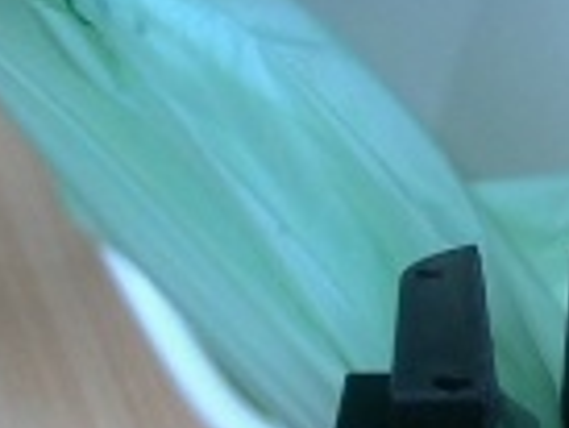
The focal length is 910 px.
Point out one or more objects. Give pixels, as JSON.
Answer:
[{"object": "bag", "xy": [180, 143]}]

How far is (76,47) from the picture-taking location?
17.3 centimetres

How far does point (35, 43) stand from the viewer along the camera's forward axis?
0.17 m

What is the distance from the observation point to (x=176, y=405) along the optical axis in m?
0.31

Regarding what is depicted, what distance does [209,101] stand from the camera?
0.16 meters

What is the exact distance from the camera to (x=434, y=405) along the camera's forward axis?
2.91 inches

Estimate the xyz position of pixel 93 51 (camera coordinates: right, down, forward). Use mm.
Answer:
(-33, -29, 173)

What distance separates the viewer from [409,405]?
0.07 metres

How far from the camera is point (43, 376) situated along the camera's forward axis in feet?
1.07

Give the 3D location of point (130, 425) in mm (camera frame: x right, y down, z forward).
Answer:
(-49, 71, 306)

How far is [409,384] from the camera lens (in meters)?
0.08
